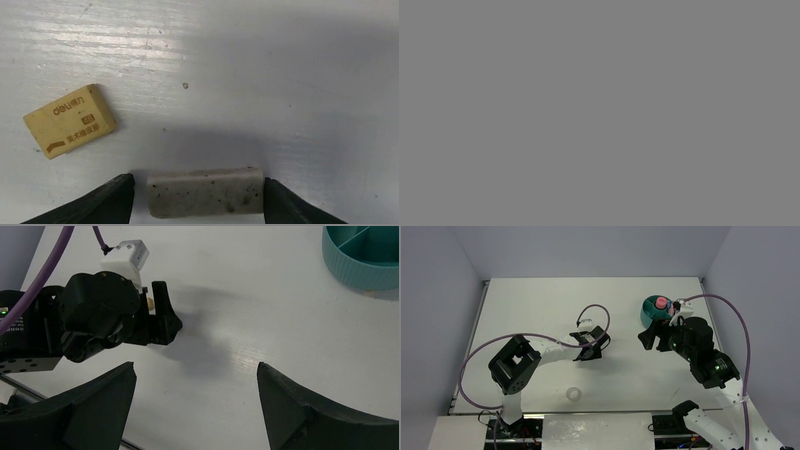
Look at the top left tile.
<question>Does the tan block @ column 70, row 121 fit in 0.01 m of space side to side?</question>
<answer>No</answer>
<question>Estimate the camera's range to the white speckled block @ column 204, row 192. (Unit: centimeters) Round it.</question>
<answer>15 cm</answer>
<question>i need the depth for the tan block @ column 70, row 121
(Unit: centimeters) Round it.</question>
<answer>13 cm</answer>
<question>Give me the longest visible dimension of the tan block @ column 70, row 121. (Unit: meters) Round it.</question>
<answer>0.03 m</answer>
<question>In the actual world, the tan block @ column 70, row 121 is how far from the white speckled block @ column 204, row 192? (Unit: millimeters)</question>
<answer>67 mm</answer>
